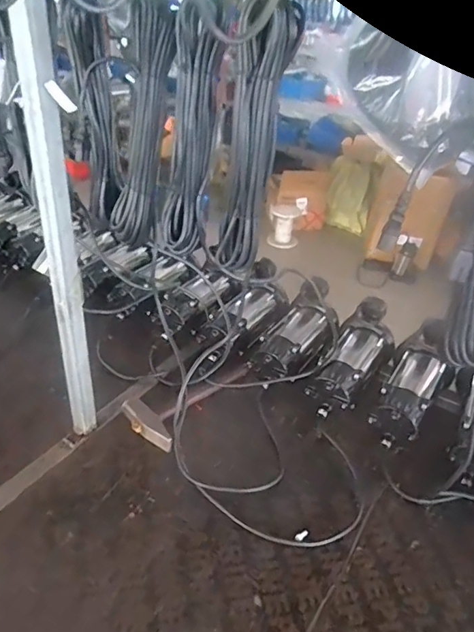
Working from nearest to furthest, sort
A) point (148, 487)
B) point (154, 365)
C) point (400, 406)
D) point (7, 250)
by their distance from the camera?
point (148, 487), point (400, 406), point (154, 365), point (7, 250)

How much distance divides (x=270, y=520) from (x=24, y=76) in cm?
68.6

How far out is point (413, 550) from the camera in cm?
74.0

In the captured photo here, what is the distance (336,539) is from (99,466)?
0.392 metres

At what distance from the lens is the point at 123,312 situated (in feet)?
3.711

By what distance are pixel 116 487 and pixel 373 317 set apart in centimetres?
61.8

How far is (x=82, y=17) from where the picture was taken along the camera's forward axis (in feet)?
2.310

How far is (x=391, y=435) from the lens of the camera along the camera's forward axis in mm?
899

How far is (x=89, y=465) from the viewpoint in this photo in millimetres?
811

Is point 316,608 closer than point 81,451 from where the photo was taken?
Yes

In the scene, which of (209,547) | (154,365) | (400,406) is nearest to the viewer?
(209,547)

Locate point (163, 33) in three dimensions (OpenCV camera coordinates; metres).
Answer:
(-0.100, -0.386, 0.681)

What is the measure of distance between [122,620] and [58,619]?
80 mm

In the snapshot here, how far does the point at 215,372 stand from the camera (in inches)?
39.45

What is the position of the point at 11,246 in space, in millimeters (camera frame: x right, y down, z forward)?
(-602, -185, 1318)

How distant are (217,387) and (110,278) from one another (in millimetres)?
417

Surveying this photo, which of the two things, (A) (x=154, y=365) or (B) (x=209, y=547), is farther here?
(A) (x=154, y=365)

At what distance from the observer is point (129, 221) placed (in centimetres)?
79.1

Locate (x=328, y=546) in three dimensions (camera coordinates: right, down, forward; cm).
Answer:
(13.5, 34.2, 73.4)

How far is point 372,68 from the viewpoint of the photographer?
53.4cm

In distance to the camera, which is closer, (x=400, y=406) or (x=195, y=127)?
(x=195, y=127)

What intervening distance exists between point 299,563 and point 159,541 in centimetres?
20.4

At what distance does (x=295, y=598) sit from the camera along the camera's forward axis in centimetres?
66.9
